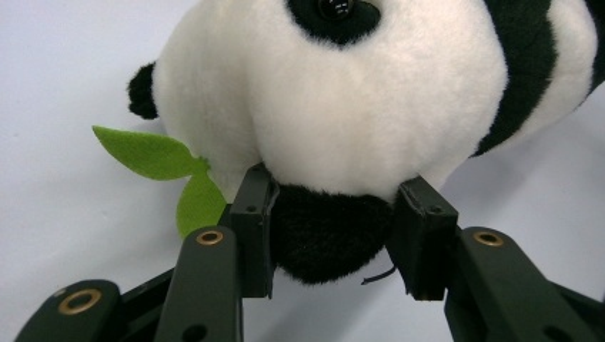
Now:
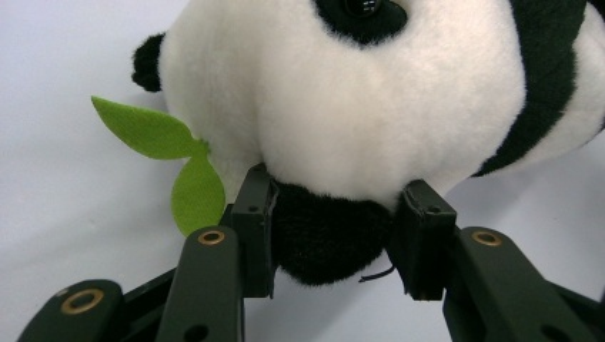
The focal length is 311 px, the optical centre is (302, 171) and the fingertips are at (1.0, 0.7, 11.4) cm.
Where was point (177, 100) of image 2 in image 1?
[174, 123]
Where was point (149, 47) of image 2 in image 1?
[141, 77]
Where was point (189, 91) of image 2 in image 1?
[184, 113]
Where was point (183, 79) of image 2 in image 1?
[177, 102]
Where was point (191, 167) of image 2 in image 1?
[194, 184]
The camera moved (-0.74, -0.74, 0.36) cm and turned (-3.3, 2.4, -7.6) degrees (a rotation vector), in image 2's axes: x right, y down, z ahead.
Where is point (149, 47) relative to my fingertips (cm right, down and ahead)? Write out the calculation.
Match in image 1: (141, 77)
Lens distortion: small
Without the rotation = (141, 77) rotated by (3.3, -2.4, 7.6) degrees = (136, 32)
Disparity in y = 32 - 47 = -15 px
Pixels from centre = 32 - 171 = -139 px
Depth = (focal length * move down - pixels from centre * move ahead) / disparity = (311 * (-0.74) - (-139) * 0.36) / (-15) = (-230.14 - (-50.04)) / (-15) = -180.1 / (-15) = 12.0 cm
Right of the camera = (x - centre x) * depth / focal length = (149 - 302) * 12.0 / 311 = -5.9 cm
Down from the camera = (y - centre y) * depth / focal length = (47 - 171) * 12.0 / 311 = -4.8 cm
Offset = (right, down, depth) - fingertips = (-5.9, -4.8, 12.0) - (1.0, 0.7, 11.4) = (-6.9, -5.5, 0.6) cm
Is that point where the fingertips would close? no
